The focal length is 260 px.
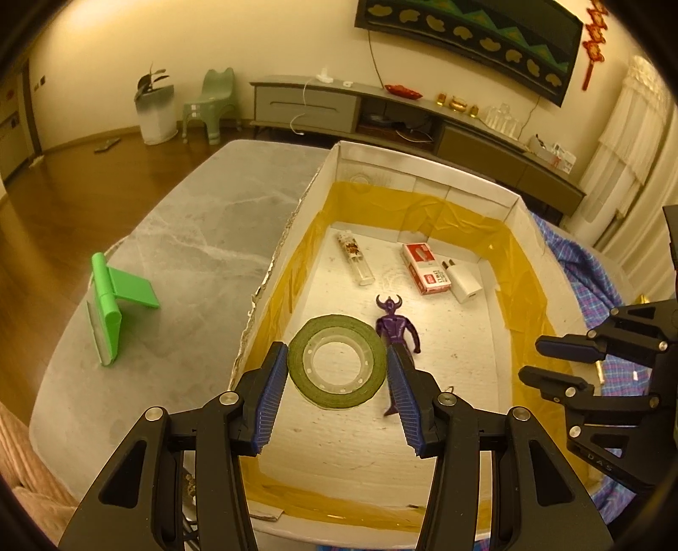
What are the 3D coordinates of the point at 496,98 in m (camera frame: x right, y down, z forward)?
(1.067, -1.203, 1.162)

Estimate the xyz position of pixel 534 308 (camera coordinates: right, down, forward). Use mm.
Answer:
(191, 26, 198)

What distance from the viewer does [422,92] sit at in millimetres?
1293

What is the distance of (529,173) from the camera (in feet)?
3.85

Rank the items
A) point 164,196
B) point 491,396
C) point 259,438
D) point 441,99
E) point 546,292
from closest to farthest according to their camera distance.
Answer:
1. point 259,438
2. point 546,292
3. point 491,396
4. point 164,196
5. point 441,99

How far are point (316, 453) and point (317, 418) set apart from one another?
0.03m

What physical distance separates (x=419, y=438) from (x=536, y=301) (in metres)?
0.22

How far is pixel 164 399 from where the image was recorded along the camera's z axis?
17.8 centimetres

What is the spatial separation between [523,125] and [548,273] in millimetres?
1871

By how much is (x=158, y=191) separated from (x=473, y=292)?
1.51m

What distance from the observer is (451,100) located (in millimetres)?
1281

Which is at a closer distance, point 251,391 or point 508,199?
point 251,391

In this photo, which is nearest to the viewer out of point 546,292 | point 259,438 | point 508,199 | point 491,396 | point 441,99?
point 259,438

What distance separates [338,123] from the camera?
1.29 m

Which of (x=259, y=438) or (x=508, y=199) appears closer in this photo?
(x=259, y=438)

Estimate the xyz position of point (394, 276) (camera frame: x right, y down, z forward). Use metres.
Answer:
(0.068, -0.006, 0.296)

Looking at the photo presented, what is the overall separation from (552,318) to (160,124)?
2.30 metres

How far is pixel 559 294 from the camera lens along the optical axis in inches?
6.48

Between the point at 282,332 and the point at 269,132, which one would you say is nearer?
the point at 282,332

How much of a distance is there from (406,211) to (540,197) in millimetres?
1669

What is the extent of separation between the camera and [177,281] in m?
0.26

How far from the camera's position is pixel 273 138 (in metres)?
1.56

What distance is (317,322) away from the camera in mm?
129
